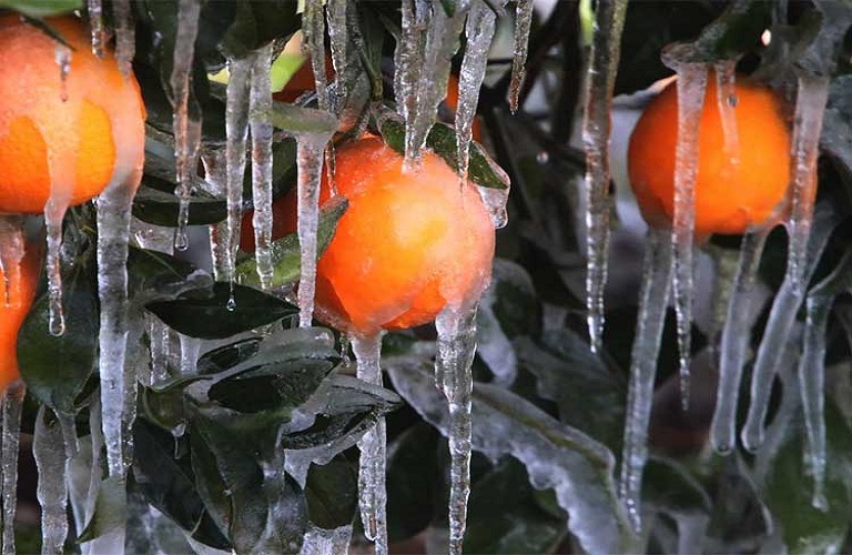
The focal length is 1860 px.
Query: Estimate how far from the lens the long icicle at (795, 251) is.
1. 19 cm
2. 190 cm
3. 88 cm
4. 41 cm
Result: 3
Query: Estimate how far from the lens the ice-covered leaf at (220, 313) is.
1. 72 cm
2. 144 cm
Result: 1
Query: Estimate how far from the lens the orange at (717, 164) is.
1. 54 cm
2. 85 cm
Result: 2
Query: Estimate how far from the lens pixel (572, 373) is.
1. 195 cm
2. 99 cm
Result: 2
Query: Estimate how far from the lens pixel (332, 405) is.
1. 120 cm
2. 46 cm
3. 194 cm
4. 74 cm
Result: 4
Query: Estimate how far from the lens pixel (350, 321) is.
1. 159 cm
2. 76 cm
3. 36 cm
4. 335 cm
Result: 2
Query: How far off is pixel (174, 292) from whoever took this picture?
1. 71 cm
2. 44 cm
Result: 1
